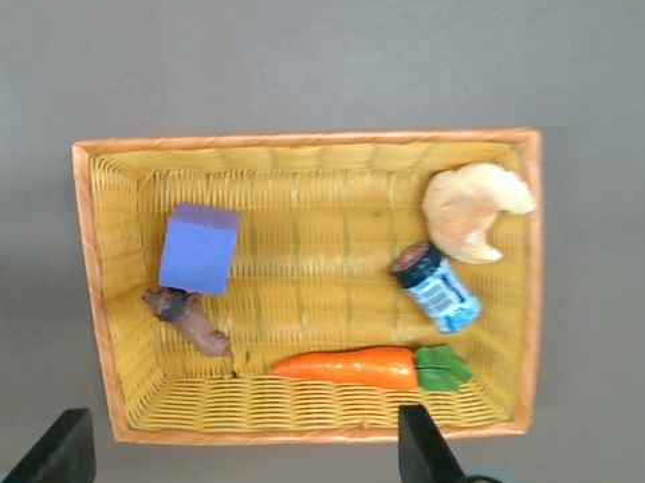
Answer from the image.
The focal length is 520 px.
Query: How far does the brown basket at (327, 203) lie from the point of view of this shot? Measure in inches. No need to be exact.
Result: 20 inches.
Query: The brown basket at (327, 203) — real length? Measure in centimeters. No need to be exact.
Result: 40 centimeters.
